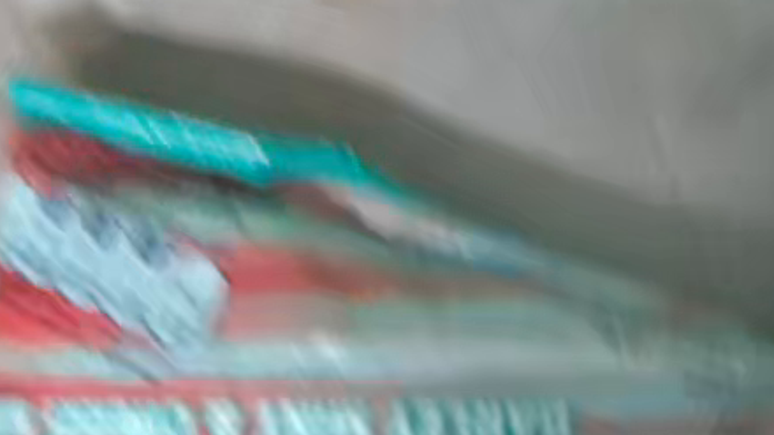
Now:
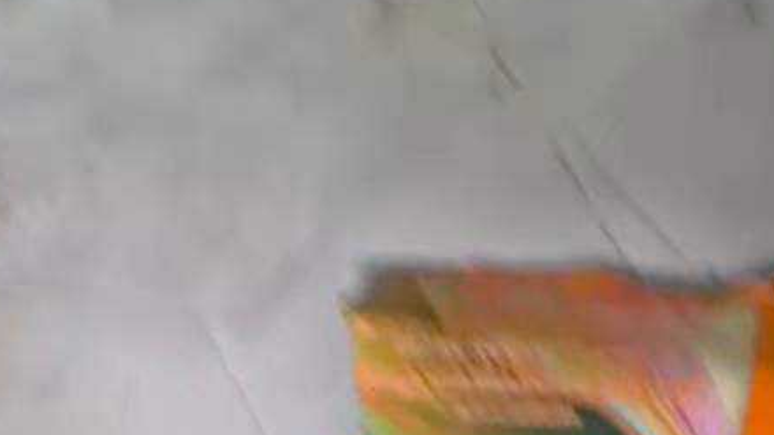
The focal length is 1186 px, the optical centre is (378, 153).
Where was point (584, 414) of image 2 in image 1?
out of view
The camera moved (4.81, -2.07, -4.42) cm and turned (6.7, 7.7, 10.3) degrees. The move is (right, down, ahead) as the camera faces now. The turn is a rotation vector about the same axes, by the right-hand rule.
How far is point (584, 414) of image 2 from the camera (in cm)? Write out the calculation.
Match in image 1: out of view, so can't triangulate
Estimated depth ≈ 19.0 cm
